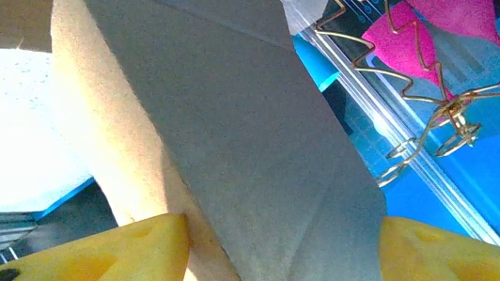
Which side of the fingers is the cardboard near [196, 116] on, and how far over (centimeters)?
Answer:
left: 2.5
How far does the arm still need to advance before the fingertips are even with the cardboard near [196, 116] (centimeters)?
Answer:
2.6
